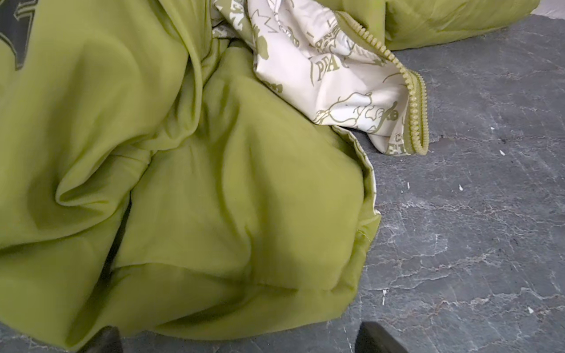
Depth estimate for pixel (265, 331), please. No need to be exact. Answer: ~144 millimetres
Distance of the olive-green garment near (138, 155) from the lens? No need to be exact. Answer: ~161 millimetres
